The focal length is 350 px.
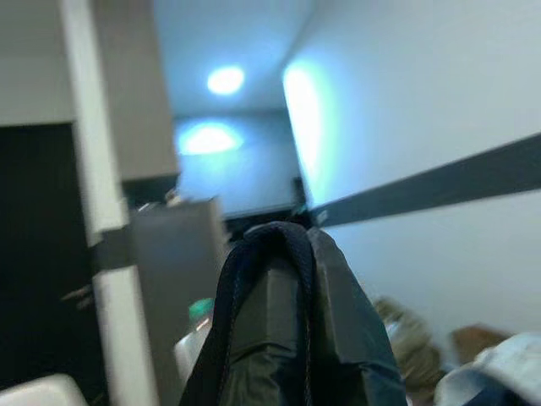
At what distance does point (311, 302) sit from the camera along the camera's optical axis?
0.071 meters

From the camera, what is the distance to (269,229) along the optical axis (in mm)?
81

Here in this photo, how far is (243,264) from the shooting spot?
0.262 feet

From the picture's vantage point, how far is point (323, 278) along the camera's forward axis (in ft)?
0.239

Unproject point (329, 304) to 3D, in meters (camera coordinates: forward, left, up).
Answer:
(0.067, -0.011, -0.020)

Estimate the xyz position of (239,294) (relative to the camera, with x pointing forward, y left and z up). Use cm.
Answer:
(7.6, 0.7, -2.0)

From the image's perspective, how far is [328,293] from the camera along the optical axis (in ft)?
0.226

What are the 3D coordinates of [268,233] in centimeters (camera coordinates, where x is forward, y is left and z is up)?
(8.1, 0.1, -0.7)

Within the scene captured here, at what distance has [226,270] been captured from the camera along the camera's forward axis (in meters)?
0.084

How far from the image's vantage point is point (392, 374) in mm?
63

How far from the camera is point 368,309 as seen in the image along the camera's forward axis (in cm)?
7.0

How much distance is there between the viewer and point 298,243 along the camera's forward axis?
7.7cm
